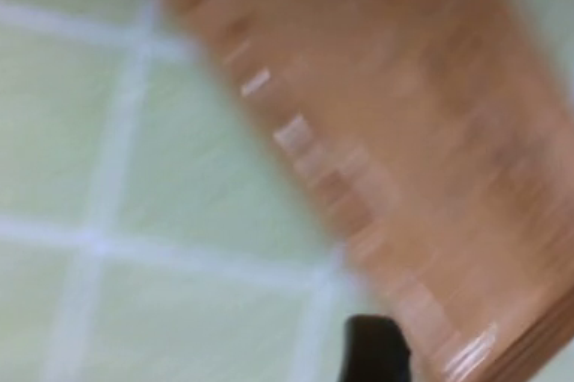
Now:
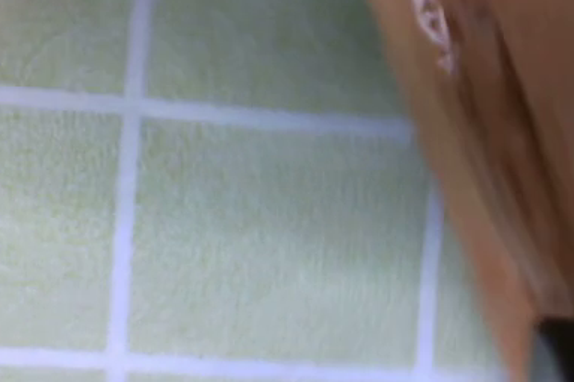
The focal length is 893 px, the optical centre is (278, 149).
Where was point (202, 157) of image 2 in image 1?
[191, 80]
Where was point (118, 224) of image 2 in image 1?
[123, 123]
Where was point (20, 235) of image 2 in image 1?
[49, 122]
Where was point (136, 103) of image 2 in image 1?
[147, 34]
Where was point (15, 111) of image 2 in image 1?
[57, 29]
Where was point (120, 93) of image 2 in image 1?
[136, 25]
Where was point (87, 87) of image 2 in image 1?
[112, 18]
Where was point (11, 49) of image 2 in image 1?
out of view
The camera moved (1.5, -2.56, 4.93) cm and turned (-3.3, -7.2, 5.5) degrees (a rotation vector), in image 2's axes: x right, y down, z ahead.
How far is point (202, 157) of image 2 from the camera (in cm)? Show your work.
In image 1: (191, 80)
Lens distortion: small
Corrected for the turn = (191, 80) rotated by (3.3, 7.2, -5.5) degrees = (294, 32)
Parallax in y = 32 − 157 = -125 px
Pixels from centre = 32 − 149 = -117 px
Depth = (focal length × move down − pixels from centre × move ahead) ÷ parallax = (893 × (-2.56) − (-117) × 4.93) ÷ (-125) = (-2286.08 − (-576.81)) ÷ (-125) = -1709.27 ÷ (-125) = 13.7 cm
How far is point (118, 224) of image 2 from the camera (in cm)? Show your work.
In image 1: (123, 123)
Lens distortion: small
Corrected for the turn = (123, 123) rotated by (3.3, 7.2, -5.5) degrees = (232, 82)
Parallax in y = 82 − 224 = -142 px
Pixels from centre = 82 − 149 = -67 px
Depth = (focal length × move down − pixels from centre × move ahead) ÷ parallax = (893 × (-2.56) − (-67) × 4.93) ÷ (-142) = (-2286.08 − (-330.31)) ÷ (-142) = -1955.77 ÷ (-142) = 13.8 cm
